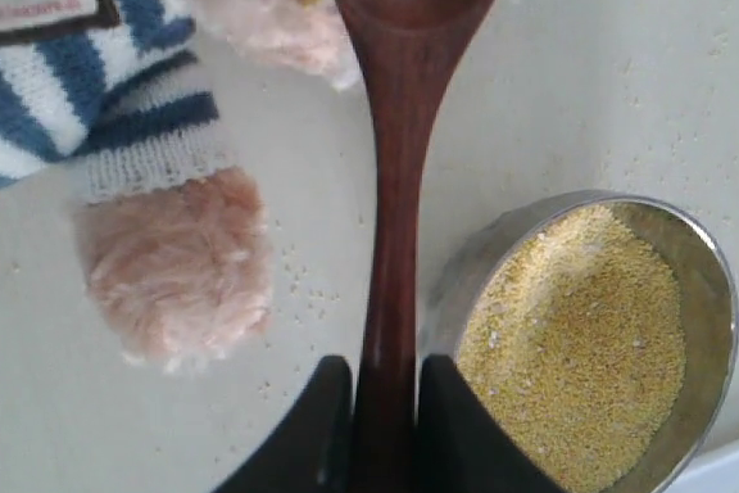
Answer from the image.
From the wrist cam's point of view, where is the wooden spoon at (412, 26) relative to the gripper's aim, horizontally and vertically (inches)?
Answer: Right by 0.2 inches, then up by 2.6 inches
Sideways, where's the metal bowl at (687, 247) compared to the fingertips (inches)?
Answer: Right by 4.8 inches
How far in front of the tool tip does the wooden spoon at (412, 26) sit along the tool axis, ignoring sideways offset (inches)?
Answer: 0.8 inches
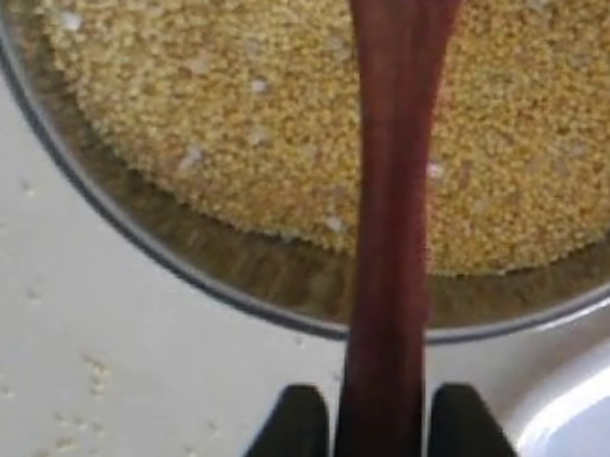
From the wrist cam's point of view, where is the metal bowl at (296, 284) relative to the gripper's aim, horizontally and vertically (inches)?
Answer: Left by 0.5 inches, then up by 0.1 inches
How far in front of the tool tip does the metal bowl at (296, 284) sit along the tool axis, ignoring sideways offset (inches)?
Answer: 1.8 inches
